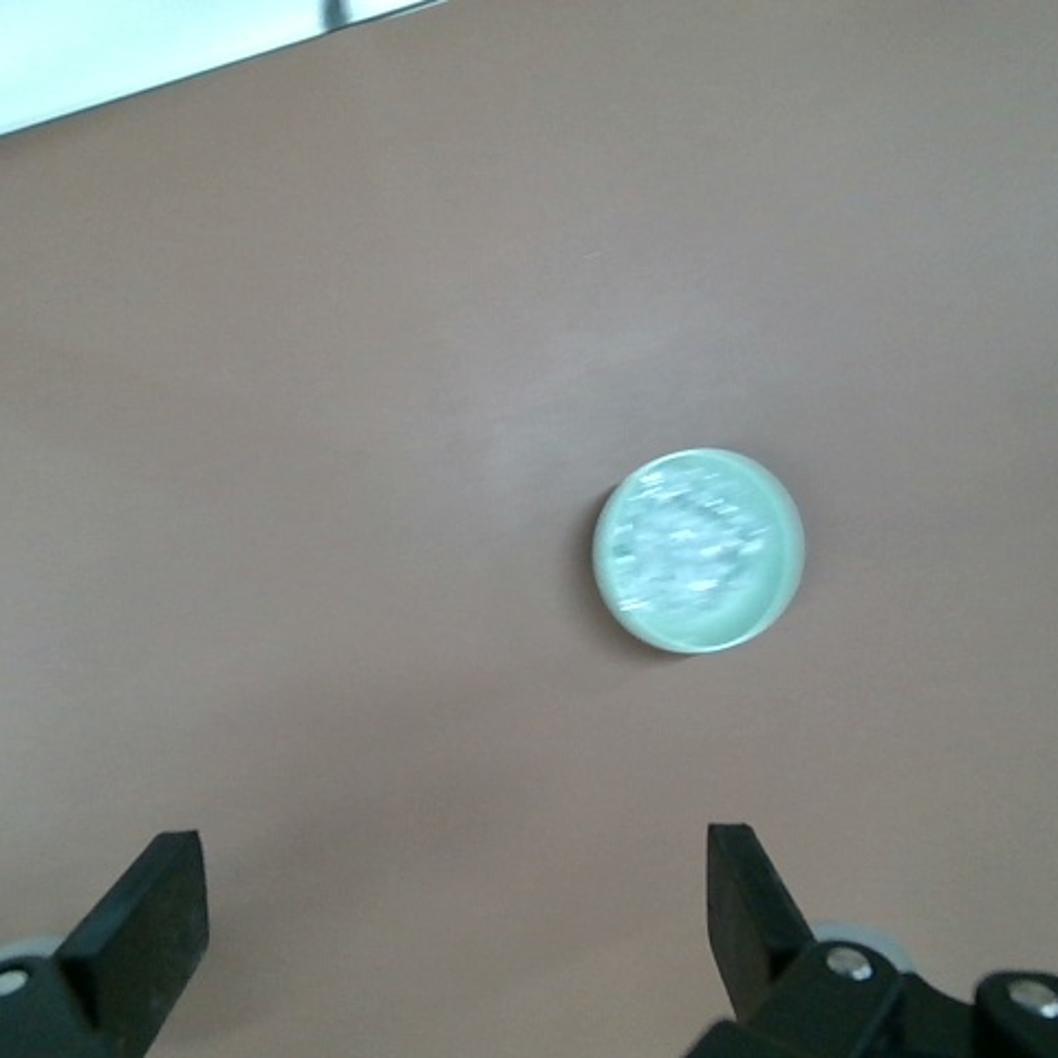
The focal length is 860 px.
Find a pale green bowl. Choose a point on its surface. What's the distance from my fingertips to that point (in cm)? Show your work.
Where the fingertips would meet: pixel (458, 843), depth ≈ 16.4 cm
Pale green bowl: pixel (695, 552), depth ≈ 59.2 cm
Forward = object depth - fingertip depth = 59.2 - 16.4 = 42.8 cm
Right of the fingertips ≈ 13.6 cm
Down from the fingertips ≈ -4.6 cm
Total distance = √(forward² + right² + down²) = √(42.8² + 13.6² + (-4.6)²) = 45.1 cm
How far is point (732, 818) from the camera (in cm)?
61.9
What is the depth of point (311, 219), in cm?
60.2
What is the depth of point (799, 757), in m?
0.623
